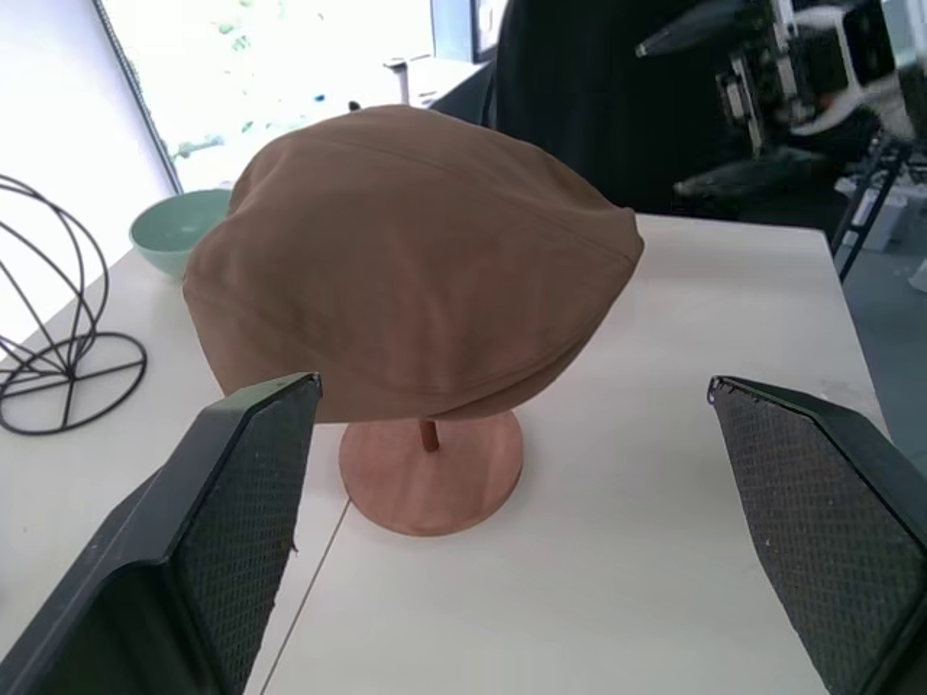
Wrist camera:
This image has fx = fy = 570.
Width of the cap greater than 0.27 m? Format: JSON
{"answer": false}
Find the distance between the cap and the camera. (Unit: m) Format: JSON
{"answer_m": 0.243}
